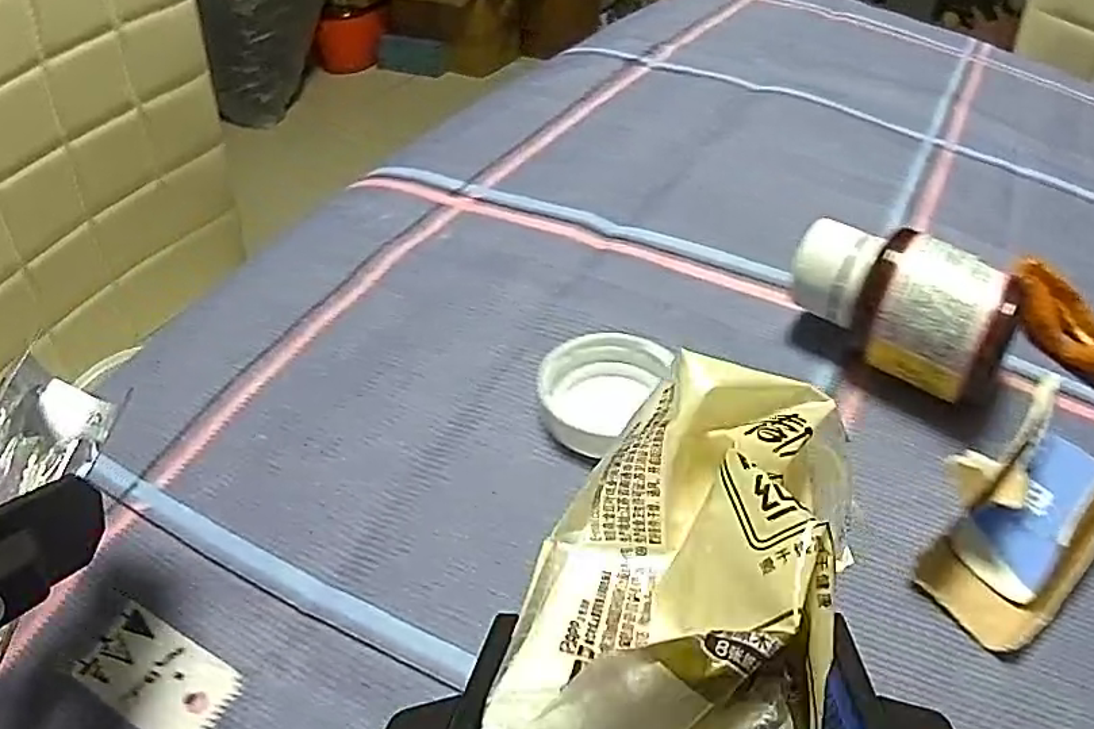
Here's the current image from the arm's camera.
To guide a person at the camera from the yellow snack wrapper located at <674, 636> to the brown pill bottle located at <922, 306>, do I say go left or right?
right
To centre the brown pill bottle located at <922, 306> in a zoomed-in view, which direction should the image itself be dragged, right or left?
left
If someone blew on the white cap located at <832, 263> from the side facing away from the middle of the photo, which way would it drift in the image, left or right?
left
